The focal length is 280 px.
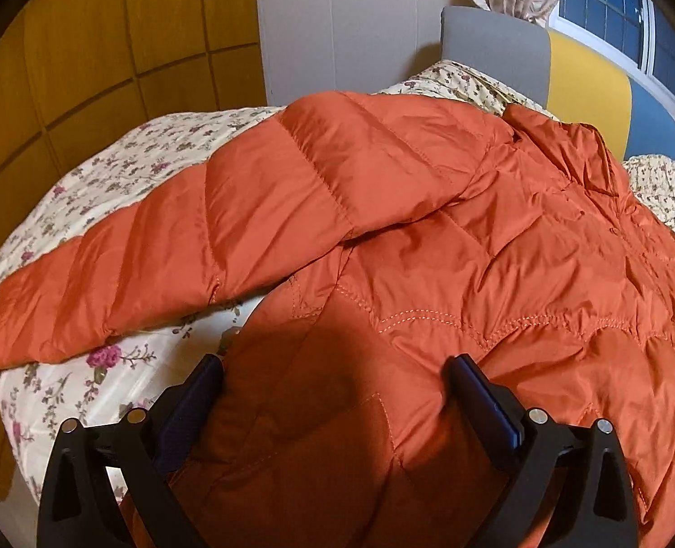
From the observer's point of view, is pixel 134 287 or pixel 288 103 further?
pixel 288 103

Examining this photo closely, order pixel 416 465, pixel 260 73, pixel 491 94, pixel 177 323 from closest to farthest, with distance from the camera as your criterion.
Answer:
1. pixel 416 465
2. pixel 177 323
3. pixel 491 94
4. pixel 260 73

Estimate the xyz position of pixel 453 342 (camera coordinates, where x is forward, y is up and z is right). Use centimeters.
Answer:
(10.2, -2.7, 4.6)

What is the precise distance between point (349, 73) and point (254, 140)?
131.0 centimetres

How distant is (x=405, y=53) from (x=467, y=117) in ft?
3.76

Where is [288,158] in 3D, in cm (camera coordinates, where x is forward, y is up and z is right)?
(15.4, 6.9, -2.9)

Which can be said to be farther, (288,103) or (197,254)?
(288,103)

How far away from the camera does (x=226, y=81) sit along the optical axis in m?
1.04

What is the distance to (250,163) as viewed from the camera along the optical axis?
0.16 m

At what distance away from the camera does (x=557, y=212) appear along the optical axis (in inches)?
5.82

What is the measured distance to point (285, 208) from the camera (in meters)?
0.13

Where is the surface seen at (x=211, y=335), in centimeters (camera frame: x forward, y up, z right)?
(13.1, -3.1, -6.5)

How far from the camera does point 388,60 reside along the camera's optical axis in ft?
3.26

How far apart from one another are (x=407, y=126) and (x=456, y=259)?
0.11 meters

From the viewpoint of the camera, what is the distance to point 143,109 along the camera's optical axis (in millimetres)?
718

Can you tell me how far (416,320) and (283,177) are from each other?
99 millimetres

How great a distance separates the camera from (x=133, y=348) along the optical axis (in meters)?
0.13

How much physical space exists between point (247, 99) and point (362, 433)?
1.61 meters

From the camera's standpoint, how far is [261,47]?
112.8 centimetres

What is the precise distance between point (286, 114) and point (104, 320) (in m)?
0.20

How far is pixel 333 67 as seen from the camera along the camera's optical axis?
3.684 feet

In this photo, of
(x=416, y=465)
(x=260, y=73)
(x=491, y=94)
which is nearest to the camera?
(x=416, y=465)

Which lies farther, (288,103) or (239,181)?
(288,103)
